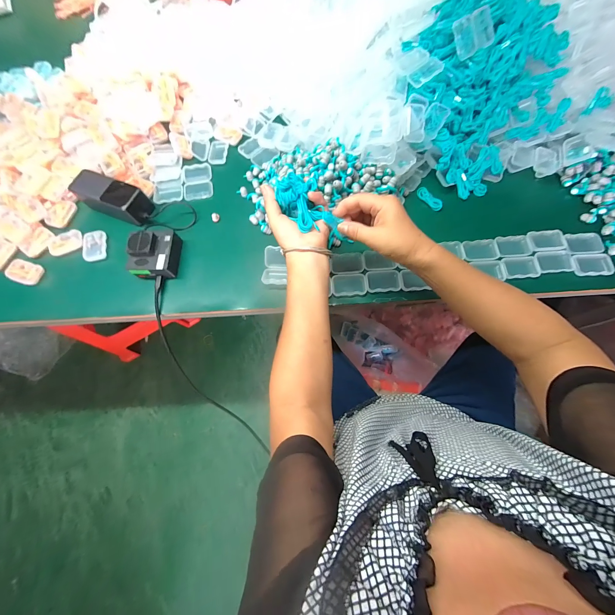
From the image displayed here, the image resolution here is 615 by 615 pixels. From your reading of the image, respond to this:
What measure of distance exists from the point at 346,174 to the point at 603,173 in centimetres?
46.6

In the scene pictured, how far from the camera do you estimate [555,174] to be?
0.498m

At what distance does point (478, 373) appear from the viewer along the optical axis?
54.1 centimetres

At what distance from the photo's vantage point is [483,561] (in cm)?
17.5

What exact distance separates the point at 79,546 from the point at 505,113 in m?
1.782

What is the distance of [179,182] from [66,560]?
55.04 inches

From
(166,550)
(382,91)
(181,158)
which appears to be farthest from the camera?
(166,550)

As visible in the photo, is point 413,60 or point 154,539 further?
point 154,539

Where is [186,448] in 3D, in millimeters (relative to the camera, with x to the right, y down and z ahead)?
(-481, 562, 1051)

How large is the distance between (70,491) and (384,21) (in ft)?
5.815

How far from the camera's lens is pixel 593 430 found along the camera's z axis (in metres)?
0.227

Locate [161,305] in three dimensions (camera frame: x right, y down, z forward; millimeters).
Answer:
(-244, -3, 441)

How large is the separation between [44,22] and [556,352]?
140.8cm

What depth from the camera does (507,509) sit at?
0.200 m

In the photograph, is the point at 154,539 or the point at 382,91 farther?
the point at 154,539

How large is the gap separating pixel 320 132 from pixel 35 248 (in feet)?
1.816

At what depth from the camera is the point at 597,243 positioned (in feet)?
1.458

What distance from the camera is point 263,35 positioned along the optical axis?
58.6 centimetres

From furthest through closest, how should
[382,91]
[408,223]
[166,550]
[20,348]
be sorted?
[20,348] → [166,550] → [382,91] → [408,223]

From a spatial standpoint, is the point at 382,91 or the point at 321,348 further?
the point at 382,91

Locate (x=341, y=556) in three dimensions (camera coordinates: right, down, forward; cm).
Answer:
(2.4, 17.7, 18.8)

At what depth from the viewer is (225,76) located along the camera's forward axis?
1.887ft

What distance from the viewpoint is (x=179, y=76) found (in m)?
0.579
